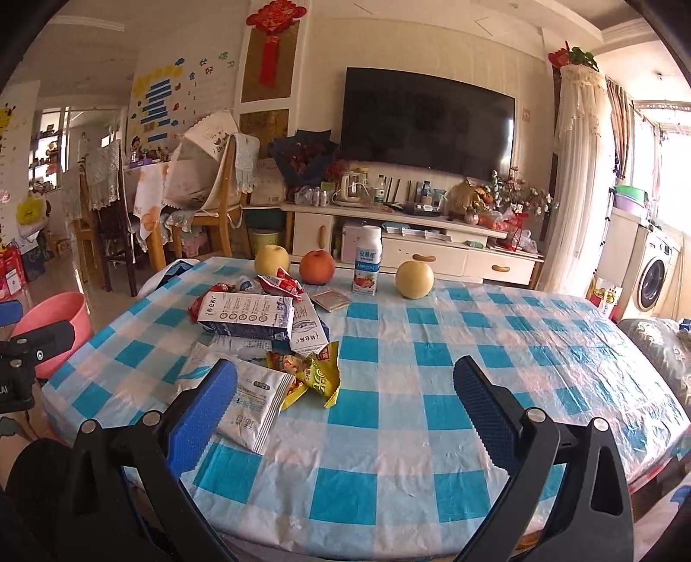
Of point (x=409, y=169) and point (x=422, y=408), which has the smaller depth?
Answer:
I'd say point (x=422, y=408).
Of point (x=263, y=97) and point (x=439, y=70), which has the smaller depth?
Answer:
I'd say point (x=439, y=70).
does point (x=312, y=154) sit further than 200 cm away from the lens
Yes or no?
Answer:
no
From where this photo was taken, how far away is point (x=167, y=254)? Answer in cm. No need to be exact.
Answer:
Approximately 156 cm.
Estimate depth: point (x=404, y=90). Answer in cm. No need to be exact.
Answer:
Around 142 cm.
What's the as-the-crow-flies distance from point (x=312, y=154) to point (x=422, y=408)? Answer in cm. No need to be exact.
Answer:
About 167 cm, straight-line.
